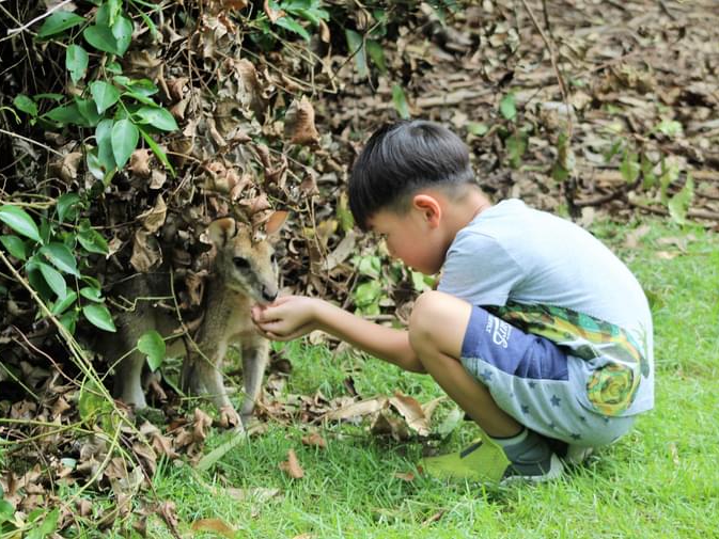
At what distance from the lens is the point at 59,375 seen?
12.2ft

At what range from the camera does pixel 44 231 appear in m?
3.34

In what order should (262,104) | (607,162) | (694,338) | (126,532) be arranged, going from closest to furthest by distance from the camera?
(126,532) < (262,104) < (694,338) < (607,162)

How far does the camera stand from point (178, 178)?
3.76m

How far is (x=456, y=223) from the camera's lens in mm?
3596

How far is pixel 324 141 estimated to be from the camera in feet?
18.2

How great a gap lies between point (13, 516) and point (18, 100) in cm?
141

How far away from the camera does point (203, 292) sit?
4.39 meters

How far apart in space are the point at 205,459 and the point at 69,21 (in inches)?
64.7

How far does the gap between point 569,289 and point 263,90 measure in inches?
53.5

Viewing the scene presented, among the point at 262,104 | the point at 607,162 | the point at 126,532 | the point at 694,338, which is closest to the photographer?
the point at 126,532

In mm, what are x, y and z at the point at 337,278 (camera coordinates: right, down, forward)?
(-118, 45, 5301)

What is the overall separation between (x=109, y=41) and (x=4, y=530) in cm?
151

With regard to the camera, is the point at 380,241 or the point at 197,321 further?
the point at 380,241

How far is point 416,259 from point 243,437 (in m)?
1.02

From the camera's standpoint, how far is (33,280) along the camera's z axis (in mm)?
3266

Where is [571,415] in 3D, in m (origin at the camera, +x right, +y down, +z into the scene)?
(0.72, 0.50, 3.43)

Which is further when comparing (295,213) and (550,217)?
(295,213)

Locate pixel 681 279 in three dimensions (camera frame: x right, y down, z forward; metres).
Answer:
(1.78, 0.05, 5.57)

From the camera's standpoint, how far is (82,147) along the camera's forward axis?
11.3ft

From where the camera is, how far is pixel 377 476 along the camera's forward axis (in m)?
3.65

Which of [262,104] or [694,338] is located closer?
[262,104]

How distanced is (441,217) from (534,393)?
70 cm
